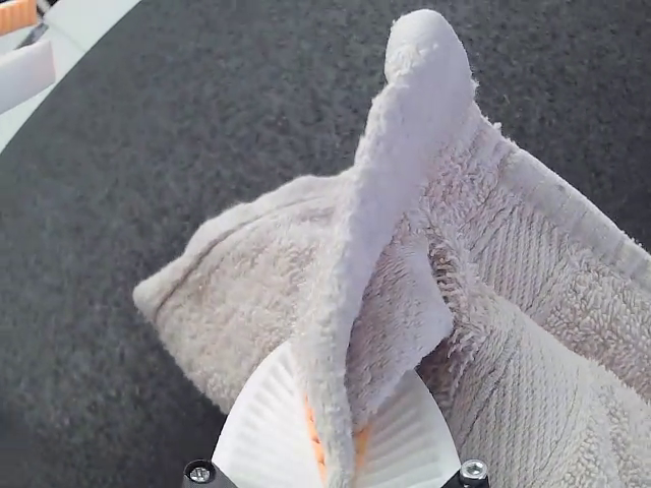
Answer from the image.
Tell me which of point (70, 172) and point (612, 23) is more distant from the lens.
point (70, 172)

Who is nearer to the camera, point (24, 214) or point (559, 39)?
point (559, 39)

does point (74, 76) sit closer to the lens than point (182, 224) does
(yes/no)
no

